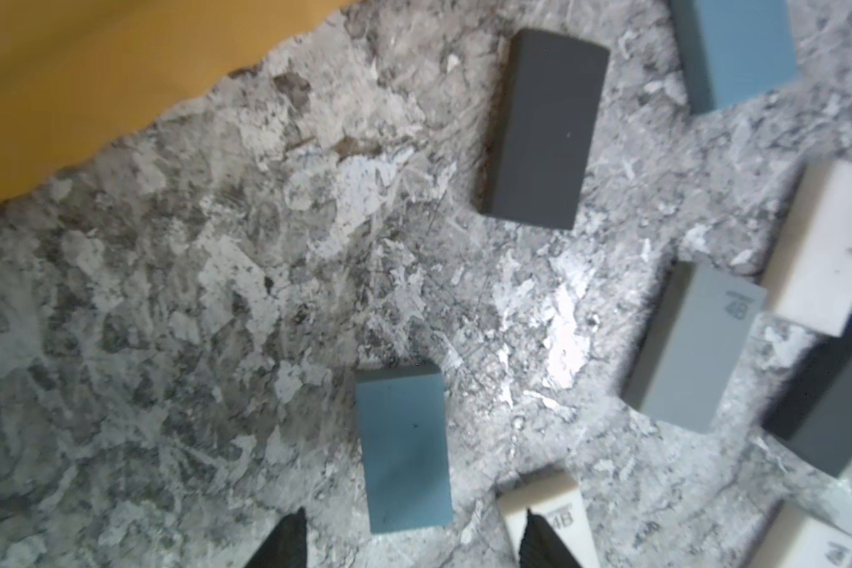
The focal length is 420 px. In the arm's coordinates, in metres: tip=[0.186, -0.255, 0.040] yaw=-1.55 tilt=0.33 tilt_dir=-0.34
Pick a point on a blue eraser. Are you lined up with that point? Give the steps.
Blue eraser: pixel (402, 447)
Where the gripper would land: (395, 473)
Offset right in the picture ≈ 0.002 m
Offset up in the picture ≈ 0.008 m
Picture right, in the arm's axes = (cos(yaw), sin(yaw)) = (cos(-1.55), sin(-1.55)) = (0.021, -1.000)
Picture up, in the arm's axes = (-sin(yaw), cos(yaw)) = (1.000, 0.021)
Move = offset right · picture right + offset up · picture up = 0.002 · (0.021, -1.000) + 0.008 · (1.000, 0.021) = (0.008, -0.002) m
Goal = tip + move = (0.186, -0.255) + (0.008, -0.002) = (0.194, -0.257) m
Distance to move = √(0.008² + (-0.002)²) = 0.008 m
Lined up (within 0.02 m)? 0.008 < 0.02, so yes
